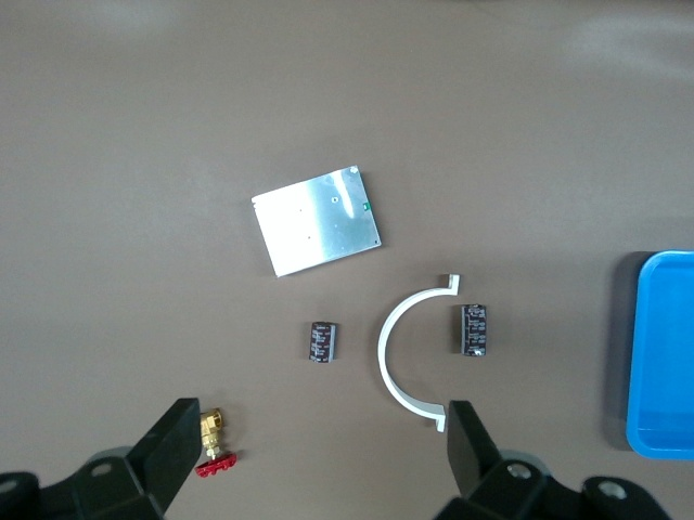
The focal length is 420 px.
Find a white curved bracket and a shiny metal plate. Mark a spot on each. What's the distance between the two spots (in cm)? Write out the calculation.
White curved bracket: at (429, 411), depth ≈ 53.2 cm
Shiny metal plate: at (317, 221), depth ≈ 49.5 cm
Offset across the image ≈ 27.5 cm
Depth offset = 53.2 − 49.5 = 3.7 cm
Distance = √(offset across the image² + depth offset²) = √(27.5² + 3.7²) = 27.7 cm
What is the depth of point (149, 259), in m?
0.536
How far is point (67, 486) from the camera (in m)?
0.103
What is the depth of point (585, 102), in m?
0.526
